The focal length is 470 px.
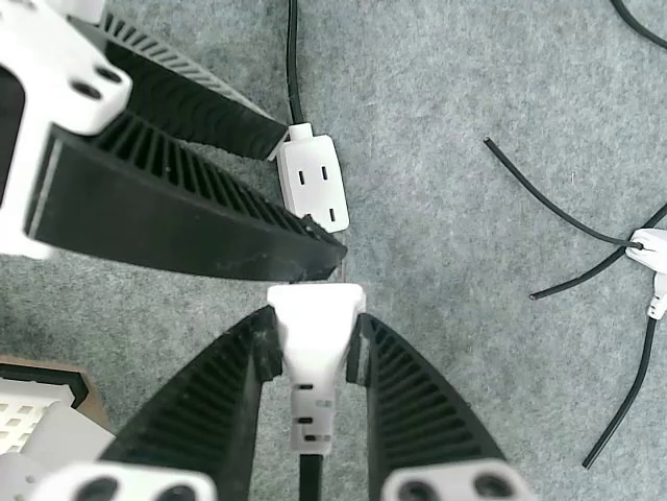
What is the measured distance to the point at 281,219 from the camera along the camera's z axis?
0.104 m

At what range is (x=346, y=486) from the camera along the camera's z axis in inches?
12.09

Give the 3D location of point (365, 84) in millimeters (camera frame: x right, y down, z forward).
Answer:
(12, -89, 250)

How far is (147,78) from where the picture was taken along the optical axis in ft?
0.414

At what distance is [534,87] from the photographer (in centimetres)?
27.2

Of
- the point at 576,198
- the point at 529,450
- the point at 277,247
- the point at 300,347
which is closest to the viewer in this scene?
the point at 277,247

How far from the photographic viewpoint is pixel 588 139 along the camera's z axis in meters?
0.288

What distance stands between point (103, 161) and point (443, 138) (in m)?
0.218

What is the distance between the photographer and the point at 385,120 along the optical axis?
257 mm

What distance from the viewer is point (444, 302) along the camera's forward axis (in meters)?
0.291

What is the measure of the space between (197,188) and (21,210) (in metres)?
0.029

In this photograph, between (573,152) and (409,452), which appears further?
(573,152)

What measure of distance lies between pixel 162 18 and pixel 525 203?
22.3cm

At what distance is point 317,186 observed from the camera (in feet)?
0.791

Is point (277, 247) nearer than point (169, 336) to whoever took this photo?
Yes

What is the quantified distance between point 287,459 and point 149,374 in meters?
0.100

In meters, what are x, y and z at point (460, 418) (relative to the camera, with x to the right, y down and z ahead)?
(0.023, 0.032, 0.092)

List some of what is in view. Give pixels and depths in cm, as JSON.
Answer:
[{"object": "white outlet socket", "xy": [314, 184], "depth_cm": 24.1}, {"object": "white plug", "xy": [312, 359], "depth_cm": 12.8}]
